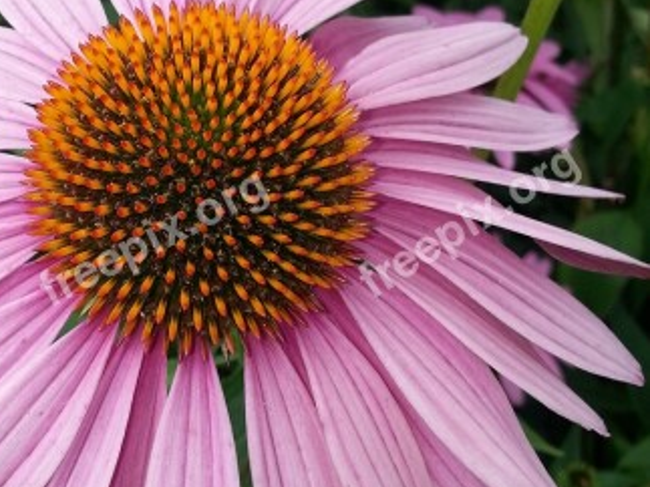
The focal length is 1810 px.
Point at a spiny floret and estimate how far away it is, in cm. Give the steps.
Pixel: (198, 174)
Endpoints: (65, 65), (331, 286)
Size in the image = sqrt((331 - 65)^2 + (286 - 65)^2) = 346 px
Actual size: about 3.7 cm
Depth = focal length * actual size / size in the image = 1810 * 3.7 / 346 = 19.4 cm
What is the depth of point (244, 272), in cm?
19.3
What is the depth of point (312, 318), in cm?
19.3
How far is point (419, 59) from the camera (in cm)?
19.4
